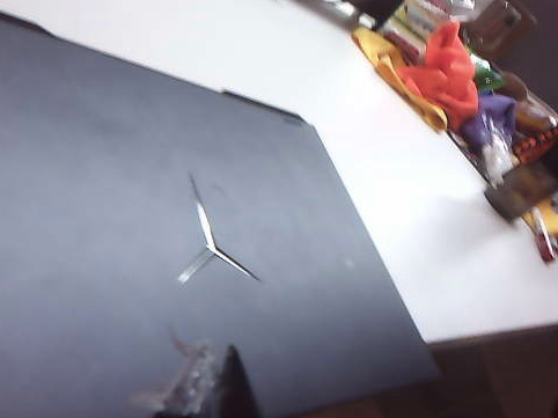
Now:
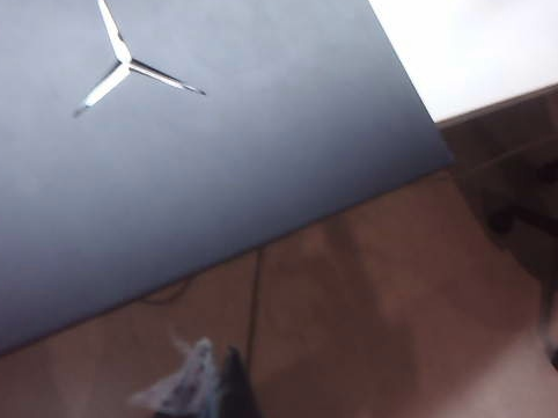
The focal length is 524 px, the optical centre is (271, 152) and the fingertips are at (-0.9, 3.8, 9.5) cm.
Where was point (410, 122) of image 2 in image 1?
[405, 332]
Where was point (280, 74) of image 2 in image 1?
[312, 277]
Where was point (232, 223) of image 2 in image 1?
[280, 389]
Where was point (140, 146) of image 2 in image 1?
[219, 313]
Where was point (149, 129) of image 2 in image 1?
[225, 301]
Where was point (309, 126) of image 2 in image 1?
[333, 321]
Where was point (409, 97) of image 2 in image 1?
[402, 312]
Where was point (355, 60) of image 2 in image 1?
[362, 276]
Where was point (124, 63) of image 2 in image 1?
[210, 249]
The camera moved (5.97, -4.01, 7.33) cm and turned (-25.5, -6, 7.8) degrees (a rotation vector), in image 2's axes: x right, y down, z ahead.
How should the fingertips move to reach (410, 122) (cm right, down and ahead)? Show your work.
In image 1: (405, 332)
Lens distortion: small
Without the rotation = (405, 332) rotated by (25.5, 6, -7.8) degrees = (466, 71)
Shift in x = 466 − 410 = 56 px
Pixels from centre = 466 − 271 = 195 px
Depth = (focal length × move right − pixels from centre × move ahead) ÷ shift = (524 × 5.97 − 195 × 7.33) ÷ 56 = (3128.28 − 1429.35) ÷ 56 = 1698.93 ÷ 56 = 30.3 cm
Right of the camera = (x − centre x) × depth ÷ focal length = (410 − 271) × 30.3 ÷ 524 = 8.0 cm
Down from the camera = (y − centre y) × depth ÷ focal length = (122 − 152) × 30.3 ÷ 524 = -1.7 cm
From the fingertips = (right, down, depth) − fingertips = (8.0, -1.7, 30.3) − (-0.9, 3.8, 9.5) = (8.9, -5.5, 20.8) cm
Would closing now pinch that exact spot? no
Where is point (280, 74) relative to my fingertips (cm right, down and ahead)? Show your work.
In image 1: (312, 277)
Lens distortion: small
Without the rotation = (312, 277) rotated by (25.5, 6, -7.8) degrees = (369, 30)
Shift in x = 369 − 280 = 89 px
Pixels from centre = 369 − 271 = 98 px
Depth = (focal length × move right − pixels from centre × move ahead) ÷ shift = (524 × 5.97 − 98 × 7.33) ÷ 89 = (3128.28 − 718.34) ÷ 89 = 2409.94 ÷ 89 = 27.1 cm
Right of the camera = (x − centre x) × depth ÷ focal length = (280 − 271) × 27.1 ÷ 524 = 0.5 cm
Down from the camera = (y − centre y) × depth ÷ focal length = (74 − 152) × 27.1 ÷ 524 = -4.0 cm
From the fingertips = (right, down, depth) − fingertips = (0.5, -4.0, 27.1) − (-0.9, 3.8, 9.5) = (1.4, -7.8, 17.6) cm
Would closing now pinch that exact spot? no
